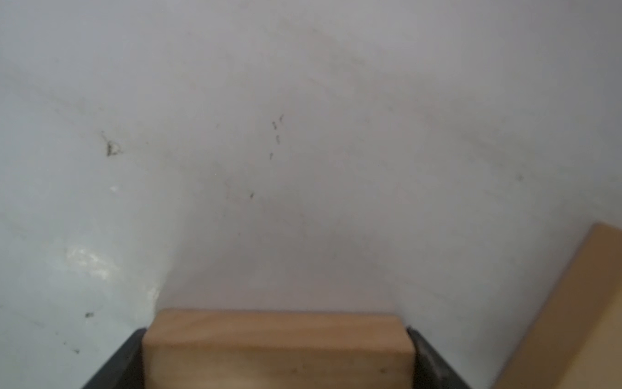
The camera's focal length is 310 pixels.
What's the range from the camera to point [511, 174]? I'd say 9.5 centimeters.
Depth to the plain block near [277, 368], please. The plain block near [277, 368] sits about 8.6 centimeters away.
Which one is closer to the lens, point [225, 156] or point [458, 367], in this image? Point [225, 156] is closest.
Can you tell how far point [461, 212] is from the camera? Estimated at 9.7 centimeters.
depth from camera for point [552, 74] Depth: 8.9 centimeters.
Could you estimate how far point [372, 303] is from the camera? Close to 10.3 centimeters.
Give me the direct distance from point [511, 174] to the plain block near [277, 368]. Straight line: 8.3 centimeters.
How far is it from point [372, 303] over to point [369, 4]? Approximately 8.1 centimeters.
